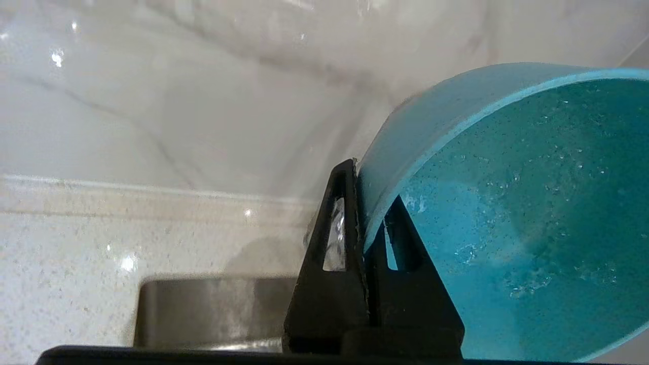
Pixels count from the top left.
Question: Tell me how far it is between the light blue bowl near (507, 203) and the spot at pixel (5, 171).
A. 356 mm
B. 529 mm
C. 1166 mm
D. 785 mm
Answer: B

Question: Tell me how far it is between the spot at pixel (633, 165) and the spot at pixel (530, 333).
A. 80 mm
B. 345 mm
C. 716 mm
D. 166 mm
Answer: A

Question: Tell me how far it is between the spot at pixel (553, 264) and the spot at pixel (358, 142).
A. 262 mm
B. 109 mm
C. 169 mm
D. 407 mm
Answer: D

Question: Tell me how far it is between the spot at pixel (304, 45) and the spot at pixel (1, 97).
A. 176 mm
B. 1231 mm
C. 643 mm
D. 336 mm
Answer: D

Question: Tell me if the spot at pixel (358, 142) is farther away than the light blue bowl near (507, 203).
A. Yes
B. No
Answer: A

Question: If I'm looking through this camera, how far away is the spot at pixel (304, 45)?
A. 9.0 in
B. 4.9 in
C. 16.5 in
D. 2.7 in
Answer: C

